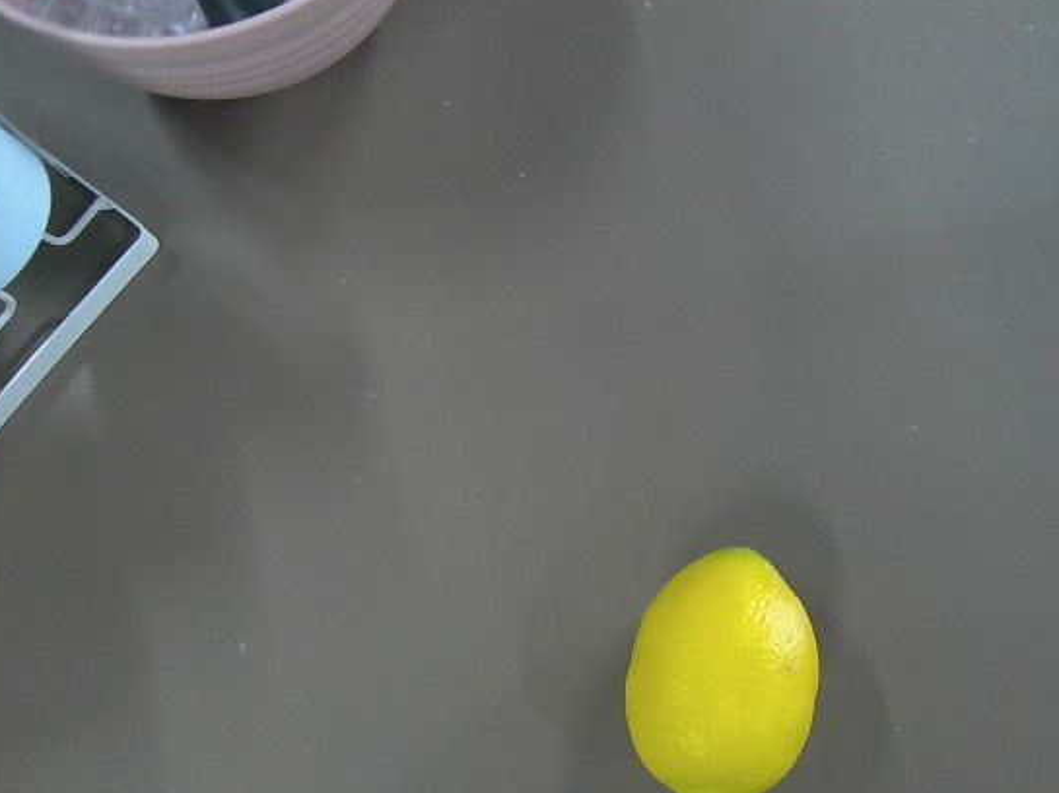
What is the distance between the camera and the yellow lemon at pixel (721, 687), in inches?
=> 11.9 in
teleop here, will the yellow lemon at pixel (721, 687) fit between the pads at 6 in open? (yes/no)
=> yes
